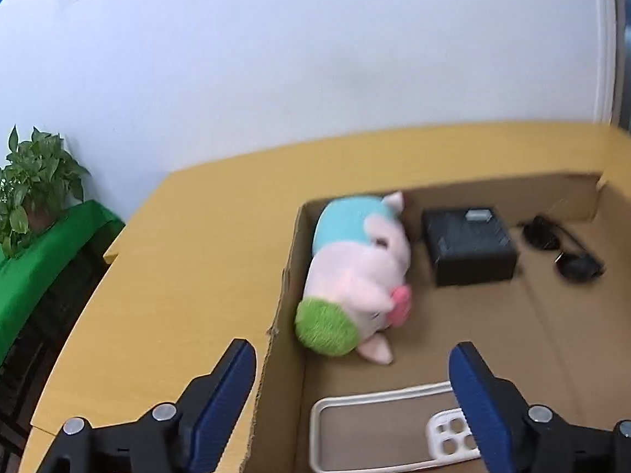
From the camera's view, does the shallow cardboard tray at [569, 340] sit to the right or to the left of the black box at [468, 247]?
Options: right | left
right
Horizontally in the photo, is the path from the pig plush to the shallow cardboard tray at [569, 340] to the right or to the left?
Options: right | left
right
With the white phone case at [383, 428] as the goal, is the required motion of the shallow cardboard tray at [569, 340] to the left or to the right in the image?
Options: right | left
left
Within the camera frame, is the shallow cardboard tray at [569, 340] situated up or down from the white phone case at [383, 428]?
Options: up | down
up
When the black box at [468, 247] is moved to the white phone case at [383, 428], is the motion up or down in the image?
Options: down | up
down
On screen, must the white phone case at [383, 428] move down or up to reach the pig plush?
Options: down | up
up
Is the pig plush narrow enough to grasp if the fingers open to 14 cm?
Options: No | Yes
Yes
